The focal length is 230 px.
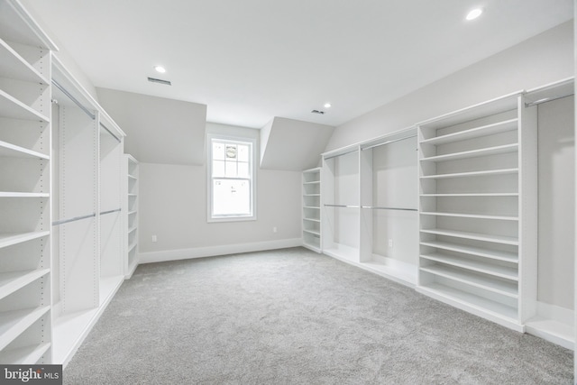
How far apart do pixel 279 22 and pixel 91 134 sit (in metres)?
2.05

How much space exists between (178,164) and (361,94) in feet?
11.3

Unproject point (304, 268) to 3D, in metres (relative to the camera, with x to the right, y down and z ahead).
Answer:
(0.26, 1.24, 3.83)

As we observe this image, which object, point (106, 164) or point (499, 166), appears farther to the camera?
point (106, 164)

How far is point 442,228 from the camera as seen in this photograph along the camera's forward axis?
3008mm

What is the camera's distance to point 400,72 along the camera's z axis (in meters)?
2.77

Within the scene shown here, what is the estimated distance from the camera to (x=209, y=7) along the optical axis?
5.91ft

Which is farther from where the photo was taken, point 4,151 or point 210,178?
point 210,178

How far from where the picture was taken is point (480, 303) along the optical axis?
2.39 meters

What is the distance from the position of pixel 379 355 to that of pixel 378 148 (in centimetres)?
311

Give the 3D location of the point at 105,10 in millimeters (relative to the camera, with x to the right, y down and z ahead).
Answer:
(-1419, -1416, 1816)

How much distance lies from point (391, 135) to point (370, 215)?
143cm

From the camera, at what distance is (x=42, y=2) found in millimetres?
1737

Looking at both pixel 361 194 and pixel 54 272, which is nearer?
pixel 54 272

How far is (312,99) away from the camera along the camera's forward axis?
141 inches

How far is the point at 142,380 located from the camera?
4.83 ft

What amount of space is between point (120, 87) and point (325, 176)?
366 cm

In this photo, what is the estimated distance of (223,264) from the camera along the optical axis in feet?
13.3

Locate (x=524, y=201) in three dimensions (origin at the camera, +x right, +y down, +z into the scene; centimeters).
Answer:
(207, 8, 205)

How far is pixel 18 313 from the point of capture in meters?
1.30

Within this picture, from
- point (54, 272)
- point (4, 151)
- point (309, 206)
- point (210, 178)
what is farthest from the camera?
point (309, 206)

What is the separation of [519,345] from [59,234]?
4.05m

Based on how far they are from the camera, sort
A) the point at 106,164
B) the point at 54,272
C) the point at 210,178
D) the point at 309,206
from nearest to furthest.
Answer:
the point at 54,272 < the point at 106,164 < the point at 210,178 < the point at 309,206
